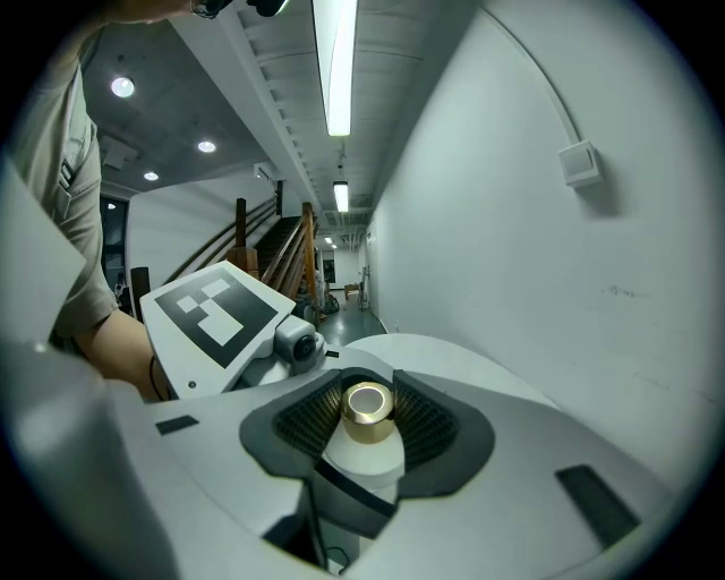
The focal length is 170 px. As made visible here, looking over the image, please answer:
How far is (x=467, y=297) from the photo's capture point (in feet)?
2.32

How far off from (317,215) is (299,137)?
218.2 cm

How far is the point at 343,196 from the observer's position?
2480 millimetres

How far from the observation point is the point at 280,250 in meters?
1.68

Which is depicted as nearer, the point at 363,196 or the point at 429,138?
the point at 429,138

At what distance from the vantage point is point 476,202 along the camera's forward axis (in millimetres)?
583

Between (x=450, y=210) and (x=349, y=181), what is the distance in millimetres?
2362

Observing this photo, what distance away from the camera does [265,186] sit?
3.91 meters

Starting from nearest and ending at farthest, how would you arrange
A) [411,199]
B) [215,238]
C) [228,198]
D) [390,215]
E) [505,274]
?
[505,274], [411,199], [390,215], [215,238], [228,198]

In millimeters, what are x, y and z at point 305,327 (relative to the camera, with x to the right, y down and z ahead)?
(-42, 28, 113)

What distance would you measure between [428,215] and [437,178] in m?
0.24

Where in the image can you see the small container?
(368, 412)

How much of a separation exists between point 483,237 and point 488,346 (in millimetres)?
422

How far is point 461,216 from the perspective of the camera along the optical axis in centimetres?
69.3

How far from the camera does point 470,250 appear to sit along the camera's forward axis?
0.66 metres

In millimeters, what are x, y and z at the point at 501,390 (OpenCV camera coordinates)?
(392, 298, 376)

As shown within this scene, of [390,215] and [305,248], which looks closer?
[390,215]

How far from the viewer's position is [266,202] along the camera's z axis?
12.722ft
